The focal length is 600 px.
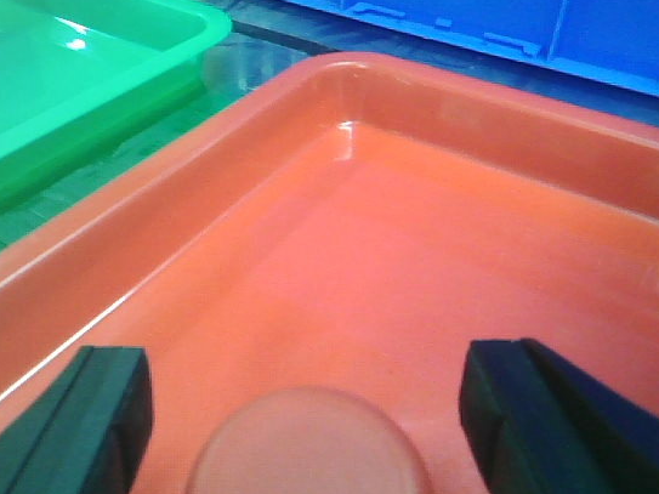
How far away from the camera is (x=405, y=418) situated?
185 millimetres

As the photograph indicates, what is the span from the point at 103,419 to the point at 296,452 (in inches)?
1.16

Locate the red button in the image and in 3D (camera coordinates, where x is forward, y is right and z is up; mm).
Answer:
(307, 470), at (92, -3, -34)

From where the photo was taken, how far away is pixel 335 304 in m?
0.218

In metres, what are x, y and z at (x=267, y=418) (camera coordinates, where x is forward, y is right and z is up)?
(0.098, -0.010, -0.028)

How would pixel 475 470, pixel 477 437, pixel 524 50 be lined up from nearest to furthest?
pixel 477 437, pixel 475 470, pixel 524 50

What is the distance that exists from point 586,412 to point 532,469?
1.4cm

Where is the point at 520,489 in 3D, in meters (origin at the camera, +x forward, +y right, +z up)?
(0.086, 0.026, -0.033)

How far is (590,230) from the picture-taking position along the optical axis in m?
0.246

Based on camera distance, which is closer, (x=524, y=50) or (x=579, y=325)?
(x=579, y=325)

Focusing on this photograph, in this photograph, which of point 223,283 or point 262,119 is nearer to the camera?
point 223,283

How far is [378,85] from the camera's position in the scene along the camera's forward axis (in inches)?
11.43

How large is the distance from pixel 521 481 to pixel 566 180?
0.200m

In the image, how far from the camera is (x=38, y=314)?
0.194m

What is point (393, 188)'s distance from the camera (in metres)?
0.267

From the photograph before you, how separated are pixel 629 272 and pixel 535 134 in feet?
0.227

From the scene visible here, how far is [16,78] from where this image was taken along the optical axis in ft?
1.130

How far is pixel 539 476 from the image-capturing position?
82 mm
